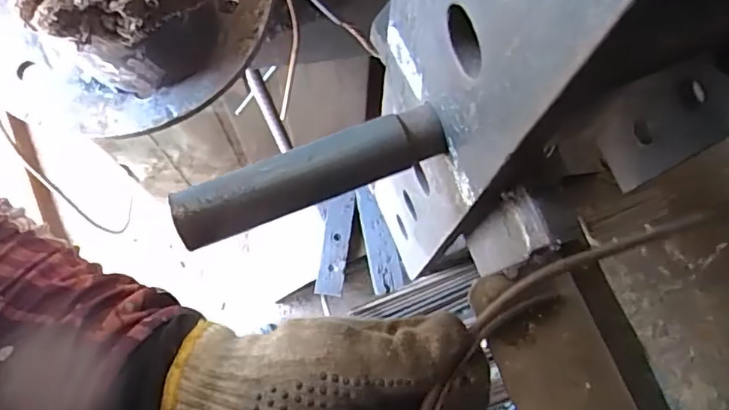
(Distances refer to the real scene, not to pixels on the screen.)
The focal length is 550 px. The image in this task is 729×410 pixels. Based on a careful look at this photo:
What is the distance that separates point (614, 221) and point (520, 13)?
790mm

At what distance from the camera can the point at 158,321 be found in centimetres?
25.5

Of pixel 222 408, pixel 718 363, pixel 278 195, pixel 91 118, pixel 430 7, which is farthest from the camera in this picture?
pixel 718 363

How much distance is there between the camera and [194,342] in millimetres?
248

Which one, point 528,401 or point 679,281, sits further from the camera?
point 679,281

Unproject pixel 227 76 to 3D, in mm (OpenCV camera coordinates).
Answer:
(-103, -96, 413)

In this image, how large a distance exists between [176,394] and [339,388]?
0.240ft

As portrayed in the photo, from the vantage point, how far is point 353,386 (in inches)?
8.72

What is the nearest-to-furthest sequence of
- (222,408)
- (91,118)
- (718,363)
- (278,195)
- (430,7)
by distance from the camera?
(222,408) < (430,7) < (278,195) < (91,118) < (718,363)

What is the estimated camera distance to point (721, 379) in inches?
46.03

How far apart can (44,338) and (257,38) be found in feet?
0.849

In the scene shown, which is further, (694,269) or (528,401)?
(694,269)

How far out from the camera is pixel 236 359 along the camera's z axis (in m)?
0.239

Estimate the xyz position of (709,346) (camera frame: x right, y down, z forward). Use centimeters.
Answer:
(74.5, 30.5, 118.8)

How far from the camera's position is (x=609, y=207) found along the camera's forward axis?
0.876 m

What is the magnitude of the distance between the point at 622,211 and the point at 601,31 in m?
0.811

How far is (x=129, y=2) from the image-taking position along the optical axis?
31.4 cm

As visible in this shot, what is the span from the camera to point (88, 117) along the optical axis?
0.403 m

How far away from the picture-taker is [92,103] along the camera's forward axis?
408mm

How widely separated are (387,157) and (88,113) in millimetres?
240

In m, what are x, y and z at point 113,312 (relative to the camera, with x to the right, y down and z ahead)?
(-0.117, 0.050, 0.255)

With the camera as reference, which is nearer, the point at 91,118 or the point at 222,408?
the point at 222,408

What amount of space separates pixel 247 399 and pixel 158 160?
82.5 centimetres
